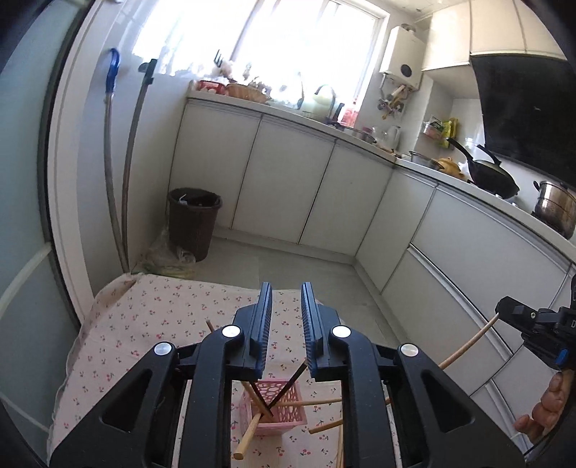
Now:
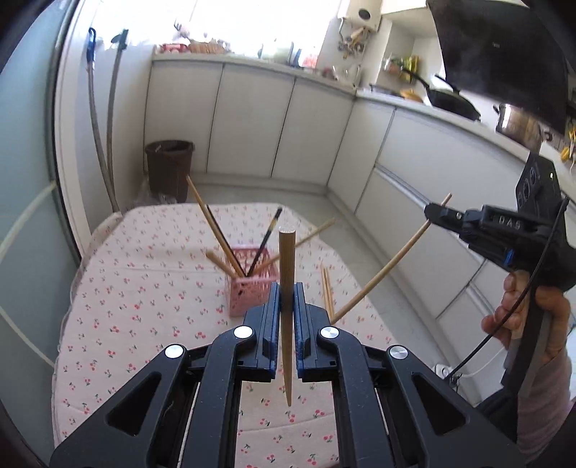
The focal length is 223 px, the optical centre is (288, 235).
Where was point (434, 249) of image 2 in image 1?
[461, 343]
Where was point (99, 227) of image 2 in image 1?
[104, 289]
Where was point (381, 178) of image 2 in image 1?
[415, 259]
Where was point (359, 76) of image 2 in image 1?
[397, 139]
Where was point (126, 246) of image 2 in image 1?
[131, 326]
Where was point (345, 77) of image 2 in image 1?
[384, 140]
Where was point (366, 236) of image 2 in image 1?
[390, 318]
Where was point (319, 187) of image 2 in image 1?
[346, 257]
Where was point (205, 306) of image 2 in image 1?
hidden
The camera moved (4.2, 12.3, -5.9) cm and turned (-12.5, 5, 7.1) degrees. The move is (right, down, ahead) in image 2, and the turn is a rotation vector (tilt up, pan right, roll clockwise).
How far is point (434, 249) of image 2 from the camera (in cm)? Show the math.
Same point in image 1: (461, 343)
Lens distortion: too large to triangulate
Depth ≈ 71.4 cm
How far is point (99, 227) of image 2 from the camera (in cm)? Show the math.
Same point in image 1: (104, 289)
Lens distortion: too large to triangulate
Depth ≈ 42.7 cm
